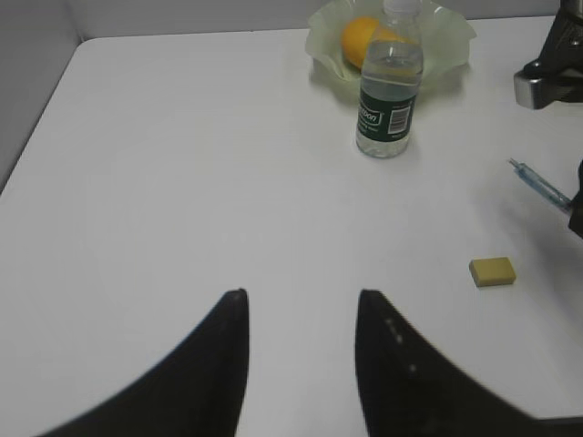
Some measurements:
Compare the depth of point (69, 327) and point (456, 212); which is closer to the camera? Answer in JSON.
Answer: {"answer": "point (69, 327)"}
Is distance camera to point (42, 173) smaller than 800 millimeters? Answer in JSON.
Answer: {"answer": true}
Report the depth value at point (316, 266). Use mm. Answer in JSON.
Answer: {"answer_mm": 406}
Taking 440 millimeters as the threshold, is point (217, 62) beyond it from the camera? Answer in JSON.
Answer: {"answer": true}
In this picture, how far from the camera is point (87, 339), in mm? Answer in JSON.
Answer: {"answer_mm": 367}
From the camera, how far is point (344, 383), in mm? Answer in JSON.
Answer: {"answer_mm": 338}
